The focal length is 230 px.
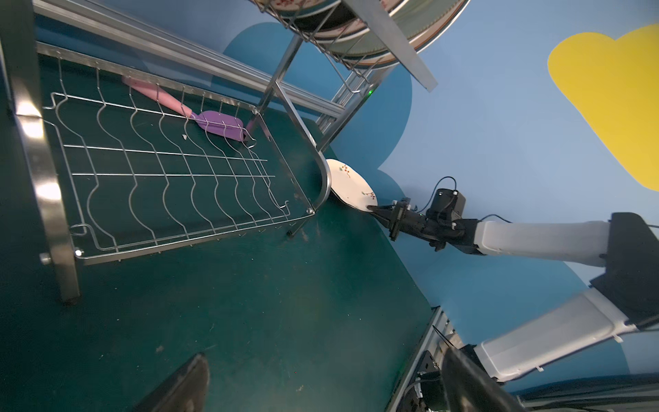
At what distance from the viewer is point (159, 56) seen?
0.409 metres

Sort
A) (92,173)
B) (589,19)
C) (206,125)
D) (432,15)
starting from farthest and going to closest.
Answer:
1. (589,19)
2. (206,125)
3. (92,173)
4. (432,15)

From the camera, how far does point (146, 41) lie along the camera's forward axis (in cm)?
36.5

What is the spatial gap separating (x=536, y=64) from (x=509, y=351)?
0.592 metres

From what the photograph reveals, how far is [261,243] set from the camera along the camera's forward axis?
40.4 centimetres

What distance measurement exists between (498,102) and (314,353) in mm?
695

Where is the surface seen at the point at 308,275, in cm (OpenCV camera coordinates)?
(-3.2, 8.7, 44.1)

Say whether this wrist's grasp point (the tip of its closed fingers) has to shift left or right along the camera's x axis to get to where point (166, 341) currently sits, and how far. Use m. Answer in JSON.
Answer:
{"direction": "left", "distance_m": 0.178}

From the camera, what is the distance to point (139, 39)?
35.8 cm

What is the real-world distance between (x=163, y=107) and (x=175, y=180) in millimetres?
151

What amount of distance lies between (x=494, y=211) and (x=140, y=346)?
78.0 cm

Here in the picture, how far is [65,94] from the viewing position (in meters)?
0.312

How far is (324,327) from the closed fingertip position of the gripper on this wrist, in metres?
0.333

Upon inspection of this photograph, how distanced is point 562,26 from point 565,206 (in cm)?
36.6

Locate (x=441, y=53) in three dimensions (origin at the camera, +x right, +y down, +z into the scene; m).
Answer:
(0.318, -0.443, 0.629)

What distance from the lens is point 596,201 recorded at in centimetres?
51.8

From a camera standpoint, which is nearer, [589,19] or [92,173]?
[92,173]

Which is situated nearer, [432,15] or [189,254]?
[432,15]

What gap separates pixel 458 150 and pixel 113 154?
2.466 ft

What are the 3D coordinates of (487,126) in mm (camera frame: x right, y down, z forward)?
(427, -245, 601)

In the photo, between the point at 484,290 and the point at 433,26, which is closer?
the point at 433,26

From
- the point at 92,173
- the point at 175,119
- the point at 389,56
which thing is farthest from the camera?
the point at 175,119

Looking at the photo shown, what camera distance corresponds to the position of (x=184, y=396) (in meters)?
0.069

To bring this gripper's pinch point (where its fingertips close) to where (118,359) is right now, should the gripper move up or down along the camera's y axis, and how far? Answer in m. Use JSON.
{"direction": "down", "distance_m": 0.071}

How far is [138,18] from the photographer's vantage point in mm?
363

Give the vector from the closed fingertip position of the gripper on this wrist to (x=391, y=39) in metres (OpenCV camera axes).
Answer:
(0.046, -0.168, 0.060)

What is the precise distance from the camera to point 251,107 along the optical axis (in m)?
0.453
